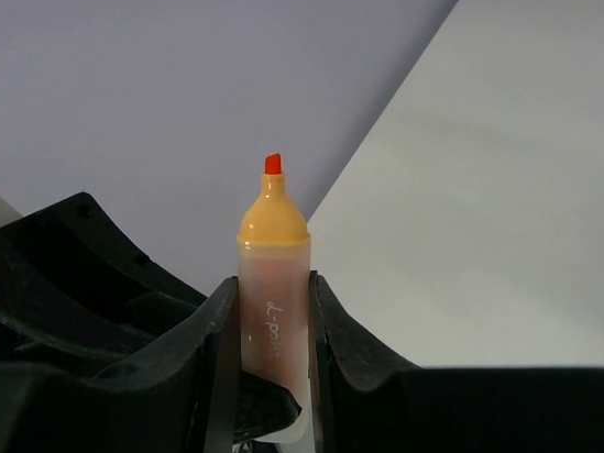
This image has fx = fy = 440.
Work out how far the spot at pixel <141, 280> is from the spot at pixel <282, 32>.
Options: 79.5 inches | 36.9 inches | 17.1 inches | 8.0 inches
17.1 inches

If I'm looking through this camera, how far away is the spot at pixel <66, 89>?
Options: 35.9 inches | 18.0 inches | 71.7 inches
18.0 inches

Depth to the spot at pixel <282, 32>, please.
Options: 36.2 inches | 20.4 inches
20.4 inches

